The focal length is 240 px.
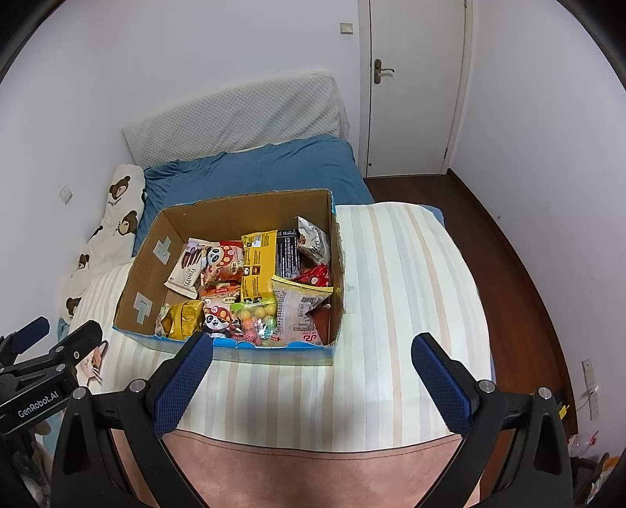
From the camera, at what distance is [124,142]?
3.776 ft

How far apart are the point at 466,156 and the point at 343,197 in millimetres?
1414

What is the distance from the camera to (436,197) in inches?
68.11

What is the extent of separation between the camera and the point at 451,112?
4.616ft

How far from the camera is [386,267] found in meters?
0.387

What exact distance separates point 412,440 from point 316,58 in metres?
1.722

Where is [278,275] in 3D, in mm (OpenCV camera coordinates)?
(-48, 17, 362)

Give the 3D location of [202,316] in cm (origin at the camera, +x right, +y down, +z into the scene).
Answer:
(-17.0, 8.2, 34.7)

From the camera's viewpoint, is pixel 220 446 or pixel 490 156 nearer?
pixel 220 446

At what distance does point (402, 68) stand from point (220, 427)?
1.933 m

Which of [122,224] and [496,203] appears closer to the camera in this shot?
[122,224]

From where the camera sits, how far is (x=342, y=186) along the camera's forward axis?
1069 mm

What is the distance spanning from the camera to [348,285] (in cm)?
37.9

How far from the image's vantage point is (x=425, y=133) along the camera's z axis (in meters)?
1.581

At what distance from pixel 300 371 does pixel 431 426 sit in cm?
20.3

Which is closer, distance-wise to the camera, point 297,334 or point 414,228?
point 297,334

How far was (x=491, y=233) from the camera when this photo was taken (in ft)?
4.838

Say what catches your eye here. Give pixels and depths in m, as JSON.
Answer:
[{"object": "box", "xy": [144, 265], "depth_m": 0.350}]
